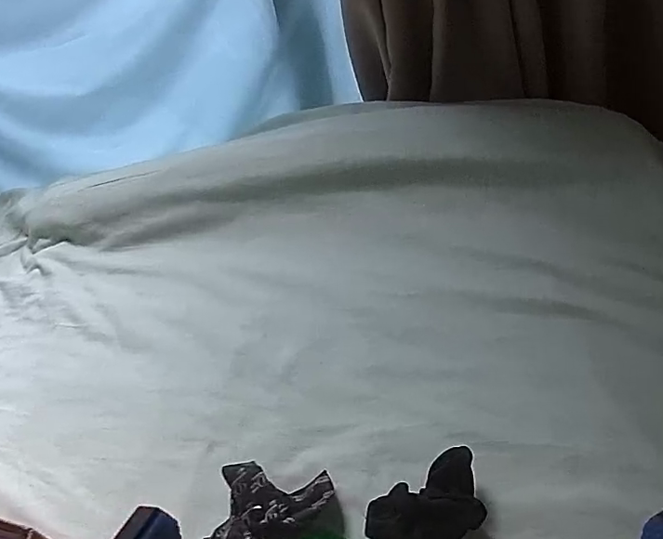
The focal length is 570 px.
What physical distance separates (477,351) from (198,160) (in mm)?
411

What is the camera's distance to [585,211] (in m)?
0.486

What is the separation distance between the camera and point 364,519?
34.4cm

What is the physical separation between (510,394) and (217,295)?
290 mm

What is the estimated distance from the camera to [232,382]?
0.457 meters

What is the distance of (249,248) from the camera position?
1.878 feet

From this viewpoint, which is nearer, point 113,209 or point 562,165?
point 562,165

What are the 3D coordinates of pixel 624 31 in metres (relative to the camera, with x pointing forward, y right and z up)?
(0.620, 0.357, 0.321)

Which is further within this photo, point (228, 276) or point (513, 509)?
point (228, 276)

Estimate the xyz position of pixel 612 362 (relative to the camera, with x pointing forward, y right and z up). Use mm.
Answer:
(377, 203, -64)

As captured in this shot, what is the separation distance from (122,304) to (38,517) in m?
0.237

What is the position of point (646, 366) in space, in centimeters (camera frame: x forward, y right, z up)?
(36.6, 22.8, -6.6)

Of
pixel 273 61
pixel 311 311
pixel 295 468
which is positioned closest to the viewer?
pixel 295 468

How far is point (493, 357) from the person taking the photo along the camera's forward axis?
0.409m

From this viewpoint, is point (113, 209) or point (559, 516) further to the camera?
point (113, 209)

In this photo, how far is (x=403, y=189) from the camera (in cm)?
56.6

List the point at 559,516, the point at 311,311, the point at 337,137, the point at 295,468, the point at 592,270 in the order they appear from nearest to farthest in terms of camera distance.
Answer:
the point at 559,516
the point at 295,468
the point at 592,270
the point at 311,311
the point at 337,137

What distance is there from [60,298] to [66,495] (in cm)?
26.3

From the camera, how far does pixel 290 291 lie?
516 millimetres

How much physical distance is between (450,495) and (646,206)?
333 millimetres

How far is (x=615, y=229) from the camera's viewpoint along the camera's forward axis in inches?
18.22

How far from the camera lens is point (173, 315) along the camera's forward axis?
536 mm

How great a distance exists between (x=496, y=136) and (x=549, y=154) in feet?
0.193
